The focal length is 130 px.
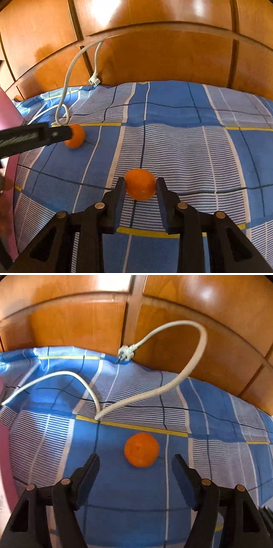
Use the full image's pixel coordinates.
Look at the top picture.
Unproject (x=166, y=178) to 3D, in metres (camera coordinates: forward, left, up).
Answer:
(0.142, -0.035, -0.048)

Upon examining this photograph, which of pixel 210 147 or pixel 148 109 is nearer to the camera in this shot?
pixel 210 147

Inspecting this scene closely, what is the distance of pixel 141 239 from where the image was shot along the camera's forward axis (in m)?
0.098

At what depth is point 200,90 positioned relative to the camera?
249 mm

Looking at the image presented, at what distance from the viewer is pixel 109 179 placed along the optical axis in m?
0.155

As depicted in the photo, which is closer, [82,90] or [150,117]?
[150,117]

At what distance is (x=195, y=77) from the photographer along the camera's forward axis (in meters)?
0.286

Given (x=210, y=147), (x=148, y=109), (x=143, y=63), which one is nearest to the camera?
(x=210, y=147)

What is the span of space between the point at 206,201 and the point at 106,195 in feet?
0.345

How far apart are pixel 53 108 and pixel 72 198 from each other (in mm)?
302

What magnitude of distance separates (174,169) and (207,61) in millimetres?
280

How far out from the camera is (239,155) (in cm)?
13.7

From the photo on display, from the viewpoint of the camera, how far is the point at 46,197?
0.141 m

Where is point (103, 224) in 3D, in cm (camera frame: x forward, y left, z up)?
(6.2, 2.0, -5.1)

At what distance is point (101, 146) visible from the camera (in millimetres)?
193

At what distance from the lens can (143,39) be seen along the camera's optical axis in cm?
23.8

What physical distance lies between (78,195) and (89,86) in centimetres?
29.8
